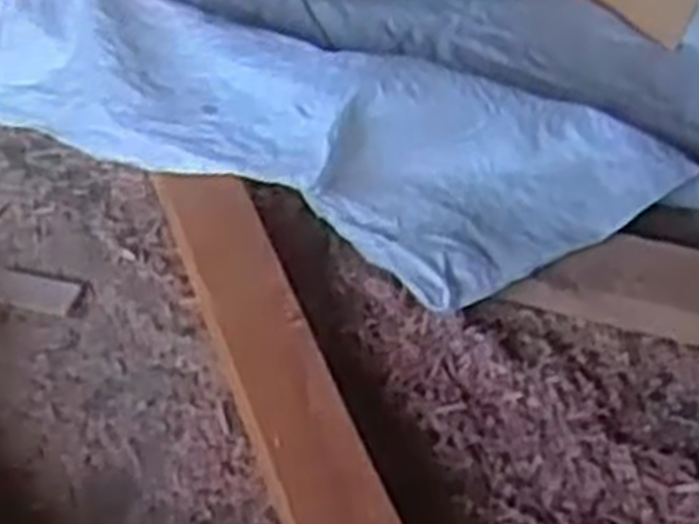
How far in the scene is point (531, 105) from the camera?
1.03 m

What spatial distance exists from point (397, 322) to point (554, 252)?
5.26 inches

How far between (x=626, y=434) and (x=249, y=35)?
44.4 centimetres

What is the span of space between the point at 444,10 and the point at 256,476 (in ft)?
2.06

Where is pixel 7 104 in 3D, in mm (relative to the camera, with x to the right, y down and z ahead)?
(-305, -141, 1109)

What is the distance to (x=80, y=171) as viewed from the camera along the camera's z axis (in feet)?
3.53

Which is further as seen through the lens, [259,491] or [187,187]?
[187,187]

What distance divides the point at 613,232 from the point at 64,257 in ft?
1.42

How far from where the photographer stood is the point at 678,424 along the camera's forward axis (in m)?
0.88

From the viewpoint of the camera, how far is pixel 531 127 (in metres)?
1.03

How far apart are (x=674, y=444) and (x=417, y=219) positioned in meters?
0.27

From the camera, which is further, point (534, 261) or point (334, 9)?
point (334, 9)

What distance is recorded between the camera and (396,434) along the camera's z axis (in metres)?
0.85

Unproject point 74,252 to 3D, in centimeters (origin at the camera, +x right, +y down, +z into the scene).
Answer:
(-21.7, -0.7, 98.6)

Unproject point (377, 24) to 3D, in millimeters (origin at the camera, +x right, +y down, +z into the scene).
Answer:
(28, -239, 1239)

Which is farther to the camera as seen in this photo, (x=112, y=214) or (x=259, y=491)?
(x=112, y=214)

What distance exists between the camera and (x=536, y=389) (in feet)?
2.93

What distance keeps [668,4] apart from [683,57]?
86 millimetres

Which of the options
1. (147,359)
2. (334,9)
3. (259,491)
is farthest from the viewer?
(334,9)

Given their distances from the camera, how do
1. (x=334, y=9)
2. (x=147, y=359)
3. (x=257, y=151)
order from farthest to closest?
(x=334, y=9) > (x=257, y=151) > (x=147, y=359)

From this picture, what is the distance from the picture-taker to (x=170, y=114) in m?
1.02

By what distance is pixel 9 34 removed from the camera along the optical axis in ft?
3.57

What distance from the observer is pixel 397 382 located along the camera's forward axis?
2.909 ft
